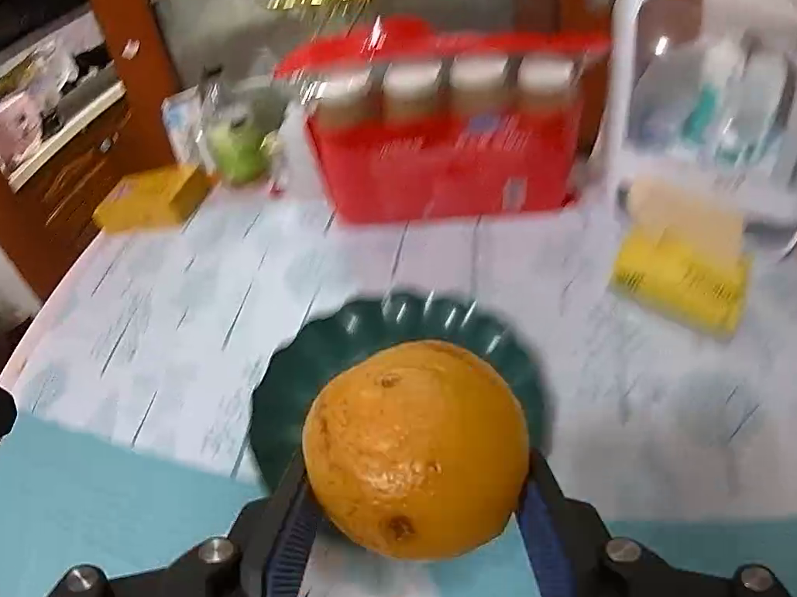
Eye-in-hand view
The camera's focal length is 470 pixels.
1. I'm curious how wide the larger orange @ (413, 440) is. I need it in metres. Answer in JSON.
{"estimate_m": 0.051}
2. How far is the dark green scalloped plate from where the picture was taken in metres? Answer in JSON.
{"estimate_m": 0.425}
